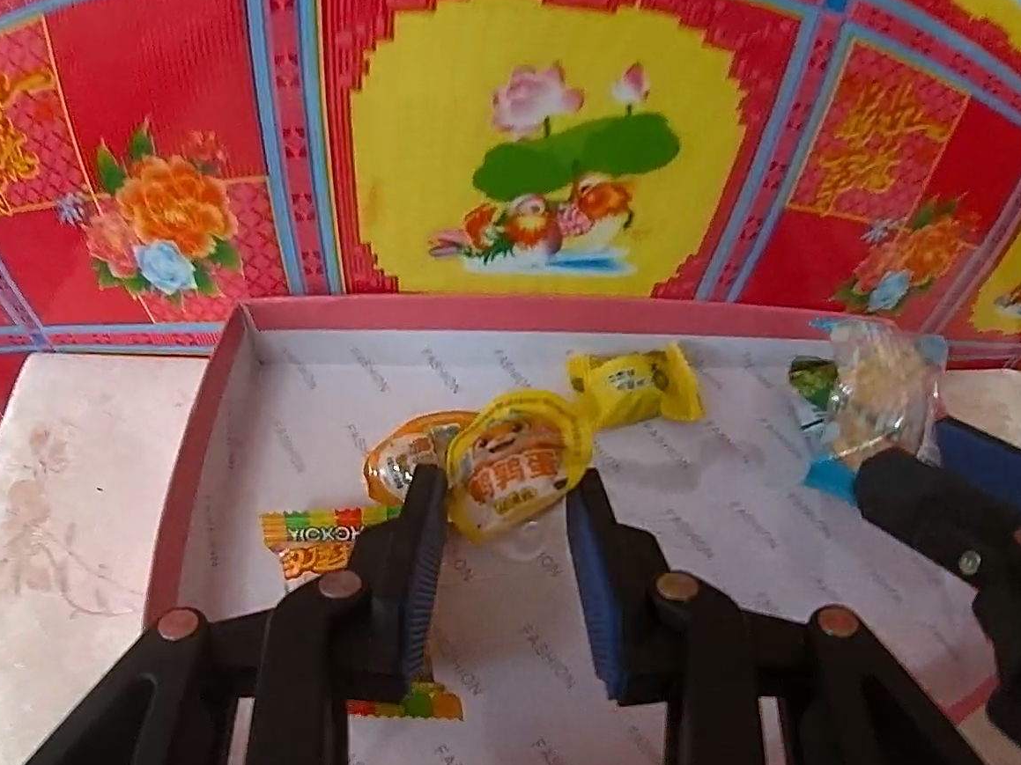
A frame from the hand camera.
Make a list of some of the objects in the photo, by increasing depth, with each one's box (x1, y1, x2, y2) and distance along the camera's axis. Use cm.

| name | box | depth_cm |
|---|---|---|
| clear plastic snack packet | [789, 319, 947, 500] | 11.1 |
| yellow wrapped candy | [446, 390, 592, 541] | 12.1 |
| yellow wrapped candy | [567, 342, 704, 430] | 18.6 |

